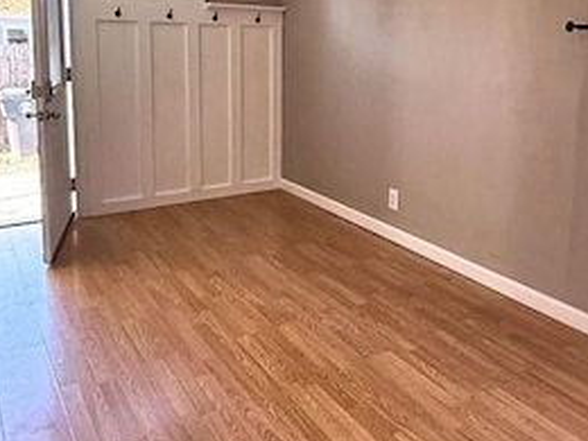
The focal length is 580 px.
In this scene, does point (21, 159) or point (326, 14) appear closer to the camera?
point (326, 14)

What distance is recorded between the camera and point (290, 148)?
4824 mm

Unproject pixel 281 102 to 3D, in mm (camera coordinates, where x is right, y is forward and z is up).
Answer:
(-84, 4810, 1021)

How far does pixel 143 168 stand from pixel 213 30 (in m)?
1.17

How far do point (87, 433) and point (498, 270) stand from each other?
79.9 inches

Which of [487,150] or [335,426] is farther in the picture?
[487,150]

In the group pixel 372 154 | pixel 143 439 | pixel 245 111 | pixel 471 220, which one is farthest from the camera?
pixel 245 111

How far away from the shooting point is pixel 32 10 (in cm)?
302

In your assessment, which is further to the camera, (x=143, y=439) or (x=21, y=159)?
(x=21, y=159)

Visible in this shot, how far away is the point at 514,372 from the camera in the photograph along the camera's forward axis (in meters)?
2.43

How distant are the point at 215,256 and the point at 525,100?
2000 mm

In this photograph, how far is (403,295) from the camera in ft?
10.2

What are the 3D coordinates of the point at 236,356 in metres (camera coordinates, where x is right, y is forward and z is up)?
(-0.22, 2.61, -0.53)

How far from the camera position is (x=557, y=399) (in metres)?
2.27

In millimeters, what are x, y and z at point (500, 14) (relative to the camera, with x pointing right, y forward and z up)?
(1076, 2753, 1066)

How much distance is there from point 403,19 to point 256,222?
176 cm

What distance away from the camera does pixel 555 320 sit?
9.22 feet

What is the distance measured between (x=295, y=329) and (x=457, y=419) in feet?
2.86

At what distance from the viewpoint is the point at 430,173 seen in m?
3.44

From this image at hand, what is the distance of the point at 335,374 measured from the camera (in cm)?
247

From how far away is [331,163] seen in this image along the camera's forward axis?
435cm

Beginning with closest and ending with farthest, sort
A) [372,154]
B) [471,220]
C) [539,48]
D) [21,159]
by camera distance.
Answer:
[539,48]
[471,220]
[372,154]
[21,159]

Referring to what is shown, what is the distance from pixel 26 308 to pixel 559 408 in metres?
2.42
